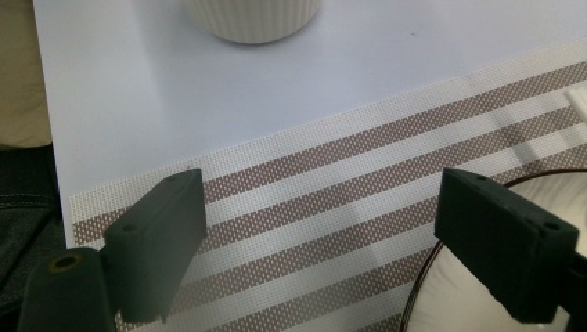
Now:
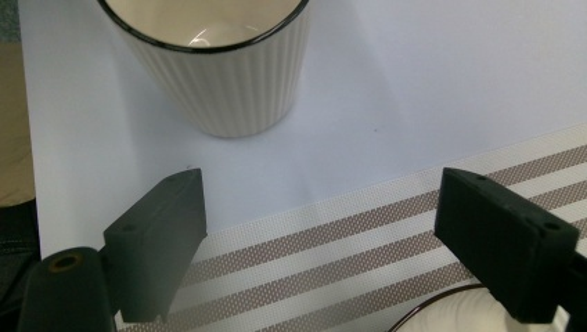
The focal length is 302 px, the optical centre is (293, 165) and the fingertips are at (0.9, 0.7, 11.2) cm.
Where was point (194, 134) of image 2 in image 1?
[208, 42]
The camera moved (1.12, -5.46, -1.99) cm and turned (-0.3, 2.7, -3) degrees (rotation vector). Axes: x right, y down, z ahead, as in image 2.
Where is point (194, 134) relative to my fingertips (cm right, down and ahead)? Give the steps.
Same point in image 1: (208, 42)
Lens distortion: small
With the camera's turn undone = (208, 42) rotated by (0.3, -2.7, 3) degrees = (199, 34)
Shift in y = 34 - 134 = -100 px
Pixels from centre = 34 - 165 = -131 px
Depth = (focal length * move down - pixels from centre * move ahead) / shift = (302 * (-5.46) - (-131) * (-1.99)) / (-100) = (-1648.92 - 260.69) / (-100) = -1909.61 / (-100) = 19.1 cm
Right of the camera = (x - centre x) * depth / focal length = (194 - 293) * 19.1 / 302 = -6.3 cm
Down from the camera = (y - centre y) * depth / focal length = (134 - 165) * 19.1 / 302 = -2.0 cm
From the fingertips = (right, down, depth) - fingertips = (-6.3, -2.0, 19.1) - (0.9, 0.7, 11.2) = (-7.2, -2.7, 7.9) cm
Would closing now pinch that exact spot? no
